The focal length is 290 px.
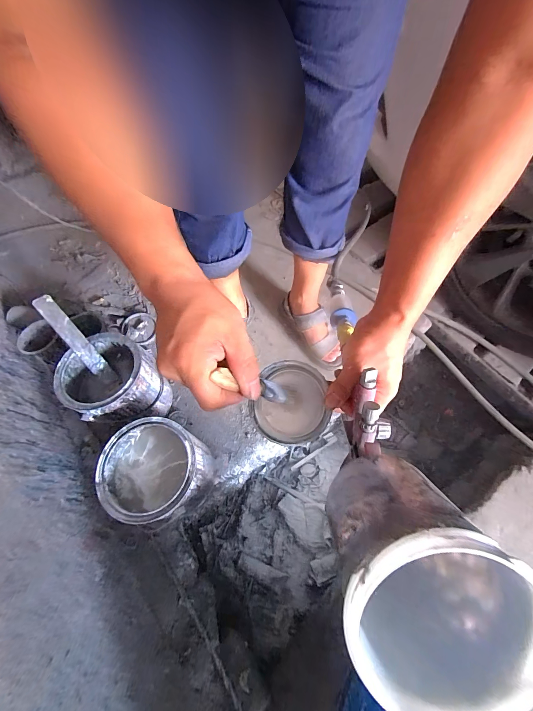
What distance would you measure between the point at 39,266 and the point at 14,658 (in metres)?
1.064

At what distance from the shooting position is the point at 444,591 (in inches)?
7.56

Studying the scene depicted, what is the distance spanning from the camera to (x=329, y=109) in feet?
1.358

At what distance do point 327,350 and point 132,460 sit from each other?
501mm

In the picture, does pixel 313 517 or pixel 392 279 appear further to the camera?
pixel 313 517

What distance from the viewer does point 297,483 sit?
0.854 m

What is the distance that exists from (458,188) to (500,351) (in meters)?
0.765

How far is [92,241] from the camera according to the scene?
3.422ft

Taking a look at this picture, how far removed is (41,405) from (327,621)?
800 millimetres

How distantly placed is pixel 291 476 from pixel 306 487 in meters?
0.056

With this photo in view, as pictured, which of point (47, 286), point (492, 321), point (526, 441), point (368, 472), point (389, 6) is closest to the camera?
point (368, 472)

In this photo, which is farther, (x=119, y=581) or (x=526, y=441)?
(x=526, y=441)

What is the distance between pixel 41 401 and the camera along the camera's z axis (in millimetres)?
682

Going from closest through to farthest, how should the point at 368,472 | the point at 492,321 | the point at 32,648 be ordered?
the point at 368,472 → the point at 32,648 → the point at 492,321

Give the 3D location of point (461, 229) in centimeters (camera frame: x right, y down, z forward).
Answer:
(17.3, -11.2, 25.7)

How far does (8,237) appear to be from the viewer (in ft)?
3.501

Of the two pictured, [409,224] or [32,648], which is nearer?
[409,224]

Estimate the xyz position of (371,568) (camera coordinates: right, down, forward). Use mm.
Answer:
(50, 100, 136)

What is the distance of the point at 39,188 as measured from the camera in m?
1.199

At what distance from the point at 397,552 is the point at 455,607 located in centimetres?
10.0

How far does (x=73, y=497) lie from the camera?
1.808ft

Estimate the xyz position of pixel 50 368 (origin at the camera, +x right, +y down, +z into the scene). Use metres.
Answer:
(-0.608, 0.036, 0.815)

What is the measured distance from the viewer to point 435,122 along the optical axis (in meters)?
0.247
